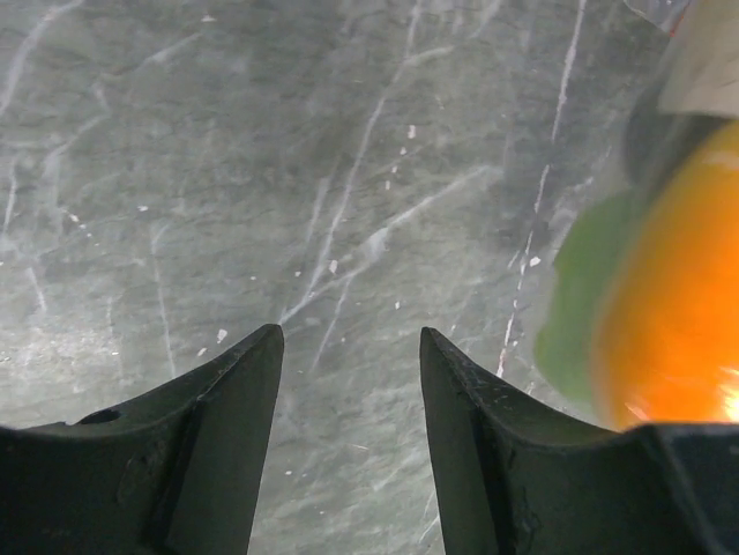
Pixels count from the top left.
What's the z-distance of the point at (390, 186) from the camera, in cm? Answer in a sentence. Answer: It's 24.5 cm away.
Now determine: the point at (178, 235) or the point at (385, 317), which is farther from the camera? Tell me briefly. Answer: the point at (385, 317)
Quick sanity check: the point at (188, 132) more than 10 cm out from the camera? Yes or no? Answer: Yes.
